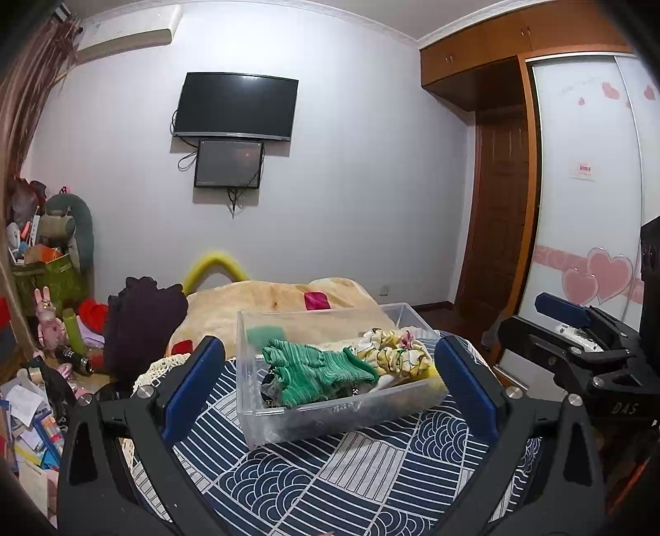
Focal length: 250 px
Can you see a yellow floral fabric? True or false? true
Find a dark garment. Give the pixel, then the depth in feet. It may not be in the frame, in which case answer 'missing'. (144,318), 1.9 ft
Give a pixel on a blue patterned cloth, and its distance along the optical axis in feet. It may not be in the frame, in which case answer 'missing'. (330,474), 0.6 ft
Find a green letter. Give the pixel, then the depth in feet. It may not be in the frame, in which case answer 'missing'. missing
Checking: how far is the surface at (159,217) from my camera right now, in feet? Leave out the unit. 4.2
